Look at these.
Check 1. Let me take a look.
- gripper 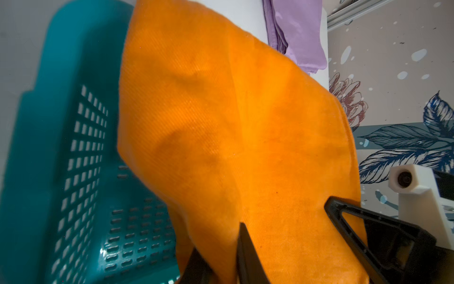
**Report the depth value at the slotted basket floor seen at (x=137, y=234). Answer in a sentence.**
In camera coordinates, the slotted basket floor seen at (x=137, y=234) has a depth of 18.8 cm.

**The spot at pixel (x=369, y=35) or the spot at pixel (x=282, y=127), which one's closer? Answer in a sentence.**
In the comparison between the spot at pixel (x=282, y=127) and the spot at pixel (x=369, y=35), the closer to the camera is the spot at pixel (x=282, y=127).

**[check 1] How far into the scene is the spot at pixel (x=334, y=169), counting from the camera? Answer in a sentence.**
From the lens, the spot at pixel (x=334, y=169) is about 18.2 cm away.

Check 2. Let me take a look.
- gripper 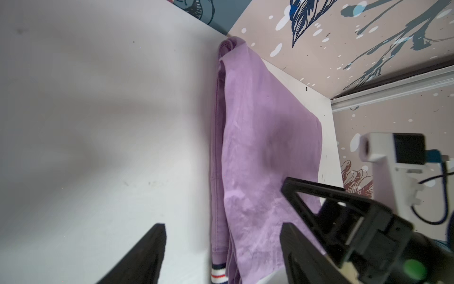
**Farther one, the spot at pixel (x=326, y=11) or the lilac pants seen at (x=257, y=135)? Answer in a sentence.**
Of the spot at pixel (x=326, y=11) and the lilac pants seen at (x=257, y=135), the one farther from the camera is the spot at pixel (x=326, y=11).

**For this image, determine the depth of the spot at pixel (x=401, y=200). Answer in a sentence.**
From where the picture was taken, the spot at pixel (x=401, y=200) is about 14.3 cm away.

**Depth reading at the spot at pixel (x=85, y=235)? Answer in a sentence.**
The camera is separated from the spot at pixel (x=85, y=235) by 10.8 cm.

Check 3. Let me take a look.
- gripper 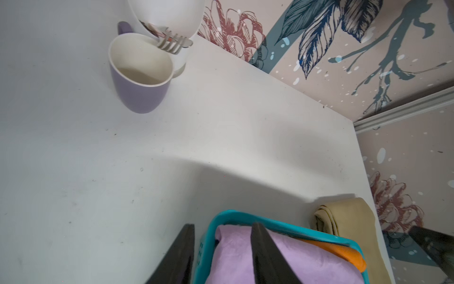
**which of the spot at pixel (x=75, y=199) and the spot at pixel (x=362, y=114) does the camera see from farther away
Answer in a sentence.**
For the spot at pixel (x=75, y=199) versus the spot at pixel (x=362, y=114), the deeper object is the spot at pixel (x=362, y=114).

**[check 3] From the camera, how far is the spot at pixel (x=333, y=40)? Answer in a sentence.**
The spot at pixel (x=333, y=40) sits 45.9 cm from the camera.

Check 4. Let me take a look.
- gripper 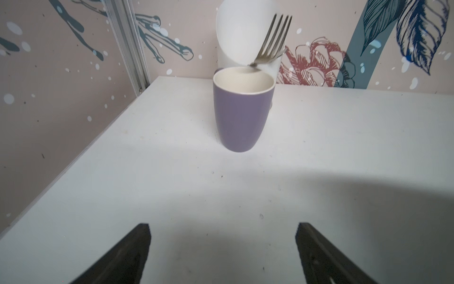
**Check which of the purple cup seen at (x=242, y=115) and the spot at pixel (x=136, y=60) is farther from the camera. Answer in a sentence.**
Of the purple cup seen at (x=242, y=115) and the spot at pixel (x=136, y=60), the more remote from the camera is the spot at pixel (x=136, y=60).

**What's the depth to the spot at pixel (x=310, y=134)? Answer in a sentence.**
The depth of the spot at pixel (x=310, y=134) is 29.2 cm.

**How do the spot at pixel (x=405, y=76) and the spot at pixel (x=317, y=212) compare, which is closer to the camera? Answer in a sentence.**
Measured from the camera, the closer of the spot at pixel (x=405, y=76) and the spot at pixel (x=317, y=212) is the spot at pixel (x=317, y=212).

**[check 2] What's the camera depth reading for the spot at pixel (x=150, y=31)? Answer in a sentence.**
In camera coordinates, the spot at pixel (x=150, y=31) has a depth of 16.1 cm.

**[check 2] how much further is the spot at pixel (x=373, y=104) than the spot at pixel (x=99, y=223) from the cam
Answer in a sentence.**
From the viewpoint, the spot at pixel (x=373, y=104) is farther than the spot at pixel (x=99, y=223) by approximately 43.8 cm.

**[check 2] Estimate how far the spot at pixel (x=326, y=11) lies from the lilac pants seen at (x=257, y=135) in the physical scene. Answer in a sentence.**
The Euclidean distance from the lilac pants seen at (x=257, y=135) to the spot at pixel (x=326, y=11) measures 22.1 cm.

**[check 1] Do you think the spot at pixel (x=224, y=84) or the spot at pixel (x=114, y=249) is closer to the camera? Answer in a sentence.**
The nearer to the camera, of the spot at pixel (x=224, y=84) and the spot at pixel (x=114, y=249), is the spot at pixel (x=224, y=84).

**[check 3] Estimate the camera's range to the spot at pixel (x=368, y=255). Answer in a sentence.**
The depth of the spot at pixel (x=368, y=255) is 44.7 cm.

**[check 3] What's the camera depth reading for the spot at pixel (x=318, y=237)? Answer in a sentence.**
The distance between the lens and the spot at pixel (x=318, y=237) is 27.2 cm.

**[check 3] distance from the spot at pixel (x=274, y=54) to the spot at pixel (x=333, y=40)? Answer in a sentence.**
The actual distance between the spot at pixel (x=274, y=54) and the spot at pixel (x=333, y=40) is close to 16.6 cm.

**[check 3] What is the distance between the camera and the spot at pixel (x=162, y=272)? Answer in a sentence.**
By my estimate, the spot at pixel (x=162, y=272) is 6.0 cm from the camera.

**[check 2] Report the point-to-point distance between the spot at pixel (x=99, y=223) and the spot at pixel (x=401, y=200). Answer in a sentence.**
The estimated distance from the spot at pixel (x=401, y=200) to the spot at pixel (x=99, y=223) is 25.1 cm.

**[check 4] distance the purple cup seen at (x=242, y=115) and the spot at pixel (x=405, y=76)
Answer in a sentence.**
A string stretched from the purple cup seen at (x=242, y=115) to the spot at pixel (x=405, y=76) would measure 51.8 cm.

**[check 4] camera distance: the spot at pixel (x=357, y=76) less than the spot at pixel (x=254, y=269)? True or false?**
false

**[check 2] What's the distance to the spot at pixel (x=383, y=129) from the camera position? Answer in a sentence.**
Measured from the camera, the spot at pixel (x=383, y=129) is 53.1 cm away.

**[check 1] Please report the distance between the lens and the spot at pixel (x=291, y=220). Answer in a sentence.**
The distance between the lens and the spot at pixel (x=291, y=220) is 15.1 cm.

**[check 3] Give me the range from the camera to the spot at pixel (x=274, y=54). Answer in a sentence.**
Seen from the camera, the spot at pixel (x=274, y=54) lies at a depth of 49.6 cm.

